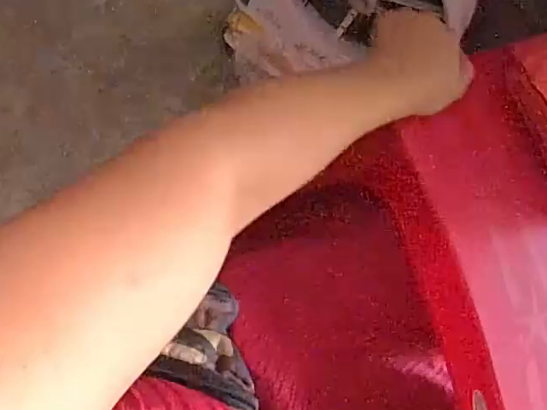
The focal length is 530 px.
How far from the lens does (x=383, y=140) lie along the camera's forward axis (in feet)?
1.491

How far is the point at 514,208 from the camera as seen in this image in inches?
17.82

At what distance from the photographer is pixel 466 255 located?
1.428ft

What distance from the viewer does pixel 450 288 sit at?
17.96 inches
